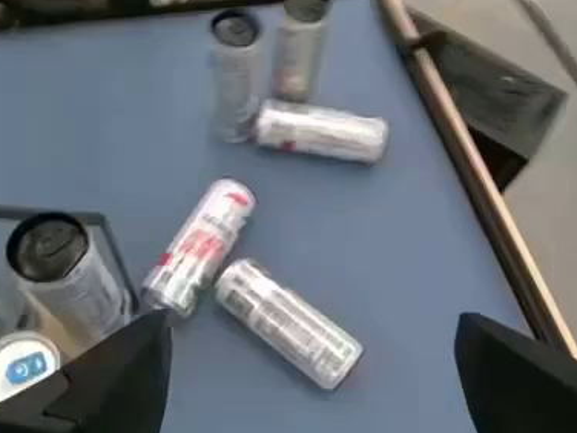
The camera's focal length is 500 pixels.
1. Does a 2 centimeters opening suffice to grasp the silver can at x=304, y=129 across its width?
nope
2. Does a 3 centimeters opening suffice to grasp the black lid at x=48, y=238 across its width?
nope
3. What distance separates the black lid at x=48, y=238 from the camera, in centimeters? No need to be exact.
roughly 33 centimeters
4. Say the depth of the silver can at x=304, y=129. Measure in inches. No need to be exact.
roughly 23 inches
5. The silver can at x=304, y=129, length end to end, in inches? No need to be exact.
roughly 6 inches
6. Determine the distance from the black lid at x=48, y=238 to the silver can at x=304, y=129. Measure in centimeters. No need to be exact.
roughly 35 centimeters
